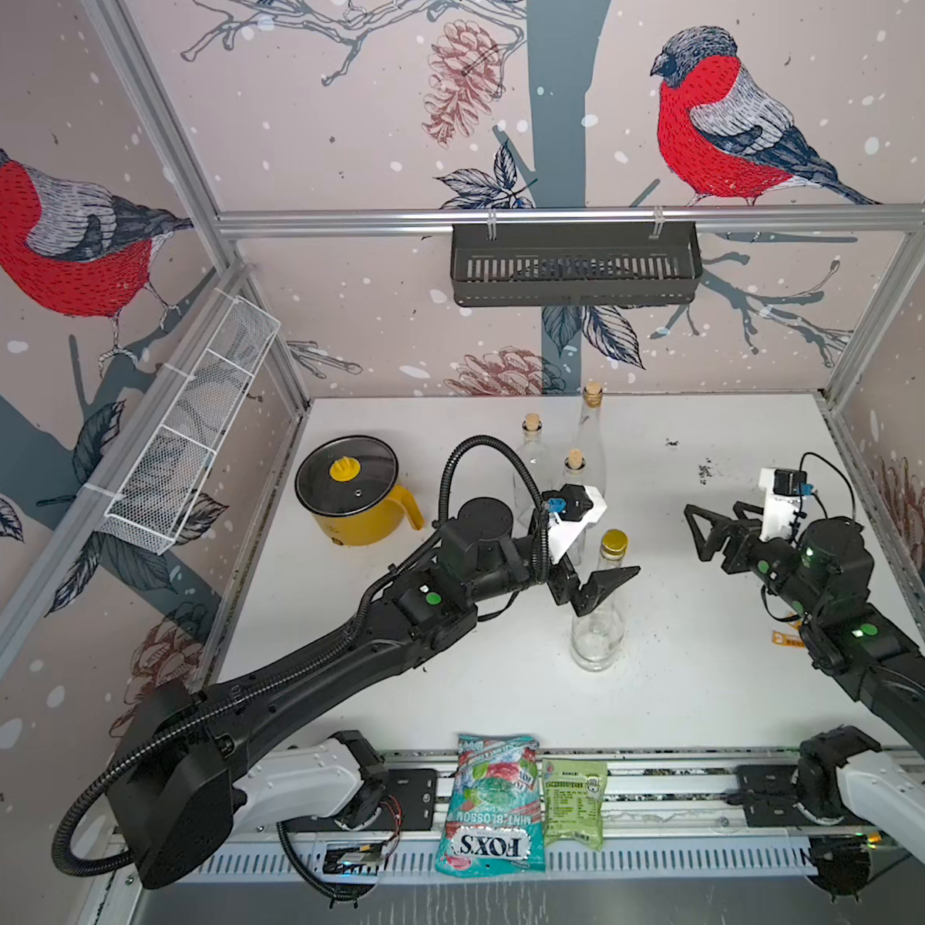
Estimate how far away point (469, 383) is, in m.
1.25
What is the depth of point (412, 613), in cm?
55.7
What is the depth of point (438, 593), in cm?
58.1
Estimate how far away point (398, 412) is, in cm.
122.6
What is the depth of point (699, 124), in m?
0.87
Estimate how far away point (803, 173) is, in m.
0.92
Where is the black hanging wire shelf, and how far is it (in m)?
(489, 270), 0.949 m
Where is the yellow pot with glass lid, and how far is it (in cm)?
(352, 496), 92.1 cm
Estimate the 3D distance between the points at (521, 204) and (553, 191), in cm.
5.8
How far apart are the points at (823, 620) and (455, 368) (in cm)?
86.1
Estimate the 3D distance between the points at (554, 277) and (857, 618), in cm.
75.3
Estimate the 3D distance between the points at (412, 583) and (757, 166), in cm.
83.4
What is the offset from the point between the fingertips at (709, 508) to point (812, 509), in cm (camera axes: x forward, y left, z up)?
-12.2, -8.6, 1.3
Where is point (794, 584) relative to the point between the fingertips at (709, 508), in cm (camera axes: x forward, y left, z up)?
-14.1, -5.6, -7.3
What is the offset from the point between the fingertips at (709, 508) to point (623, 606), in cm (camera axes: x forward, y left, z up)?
2.6, 11.7, -14.6
